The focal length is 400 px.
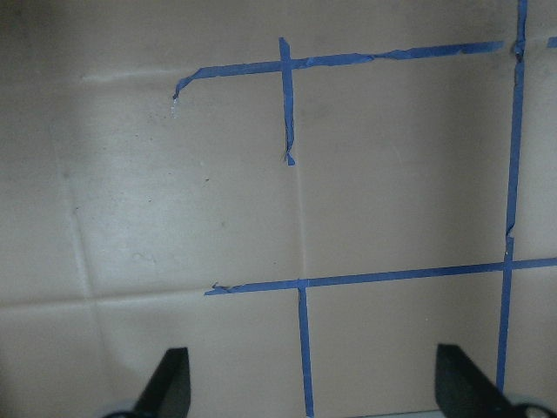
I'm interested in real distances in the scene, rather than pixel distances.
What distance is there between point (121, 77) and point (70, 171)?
0.383ft

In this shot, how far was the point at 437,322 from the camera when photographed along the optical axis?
19.21 inches

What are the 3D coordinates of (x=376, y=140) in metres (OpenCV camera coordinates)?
(0.102, -0.073, 0.431)

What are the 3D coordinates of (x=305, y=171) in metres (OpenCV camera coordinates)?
(0.028, -0.041, 0.439)

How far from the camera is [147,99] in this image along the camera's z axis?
1.372 ft

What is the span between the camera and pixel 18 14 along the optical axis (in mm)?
396

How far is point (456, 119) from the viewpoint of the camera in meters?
0.427

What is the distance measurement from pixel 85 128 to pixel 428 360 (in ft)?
1.578

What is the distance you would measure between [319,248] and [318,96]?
16.8 cm

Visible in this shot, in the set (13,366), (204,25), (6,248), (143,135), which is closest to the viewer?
(204,25)

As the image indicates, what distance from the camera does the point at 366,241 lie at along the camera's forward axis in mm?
460

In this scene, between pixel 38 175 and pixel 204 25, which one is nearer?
pixel 204 25

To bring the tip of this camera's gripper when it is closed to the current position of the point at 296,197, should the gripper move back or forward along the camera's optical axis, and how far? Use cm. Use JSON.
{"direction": "forward", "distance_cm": 28.6}

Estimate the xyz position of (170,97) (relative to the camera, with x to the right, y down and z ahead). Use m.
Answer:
(-0.114, -0.115, 0.418)

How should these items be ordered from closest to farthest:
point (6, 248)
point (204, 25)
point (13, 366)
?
point (204, 25)
point (6, 248)
point (13, 366)

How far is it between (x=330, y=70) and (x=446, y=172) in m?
0.168

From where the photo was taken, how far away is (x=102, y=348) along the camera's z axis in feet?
1.616

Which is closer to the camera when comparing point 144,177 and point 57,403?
point 144,177

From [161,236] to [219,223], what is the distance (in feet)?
0.223

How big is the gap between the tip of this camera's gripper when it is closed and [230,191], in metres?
0.301

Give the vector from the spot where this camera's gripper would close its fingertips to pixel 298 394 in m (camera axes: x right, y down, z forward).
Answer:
(0.012, 0.178, 0.353)

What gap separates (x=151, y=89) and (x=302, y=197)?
19.3 cm

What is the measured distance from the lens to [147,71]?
41.1 centimetres

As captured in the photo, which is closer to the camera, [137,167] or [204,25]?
[204,25]

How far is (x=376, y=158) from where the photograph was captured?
43.6 cm

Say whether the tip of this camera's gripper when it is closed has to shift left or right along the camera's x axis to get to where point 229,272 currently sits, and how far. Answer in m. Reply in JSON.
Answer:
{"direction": "left", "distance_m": 0.071}

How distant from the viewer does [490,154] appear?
43.6cm
